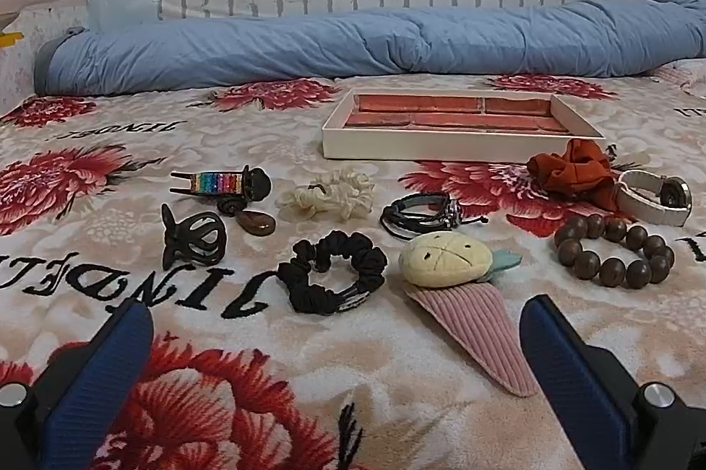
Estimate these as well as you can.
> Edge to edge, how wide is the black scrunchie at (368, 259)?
About 2.6 in across.
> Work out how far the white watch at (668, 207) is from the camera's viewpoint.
It's 12.4 in away.
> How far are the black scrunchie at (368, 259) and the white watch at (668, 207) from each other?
Best guess: 11.0 in.
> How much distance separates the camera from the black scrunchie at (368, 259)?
I'd estimate 11.0 in.
